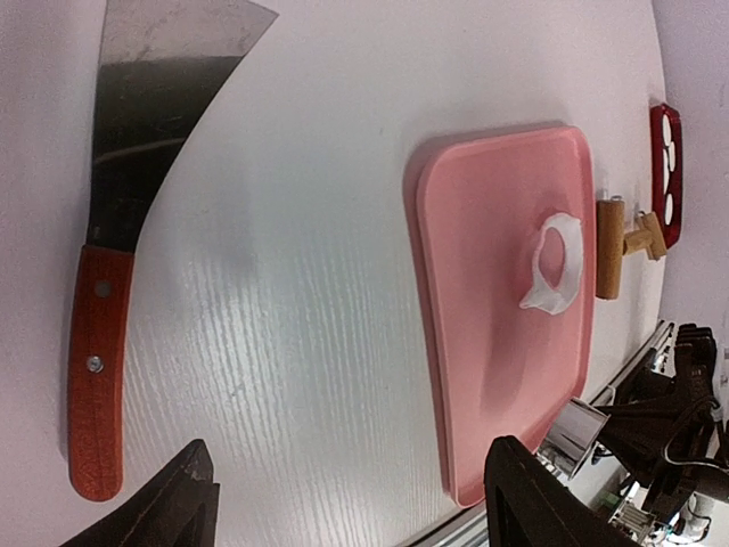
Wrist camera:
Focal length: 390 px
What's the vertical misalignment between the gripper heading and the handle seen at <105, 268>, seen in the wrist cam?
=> up by 31 mm
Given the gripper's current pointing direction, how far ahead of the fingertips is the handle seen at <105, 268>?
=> 54 mm
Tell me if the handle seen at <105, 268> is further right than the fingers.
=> no
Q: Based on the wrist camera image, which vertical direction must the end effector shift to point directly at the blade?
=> up
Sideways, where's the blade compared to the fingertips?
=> left by 80 mm
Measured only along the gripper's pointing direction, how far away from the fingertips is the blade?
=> 101 mm
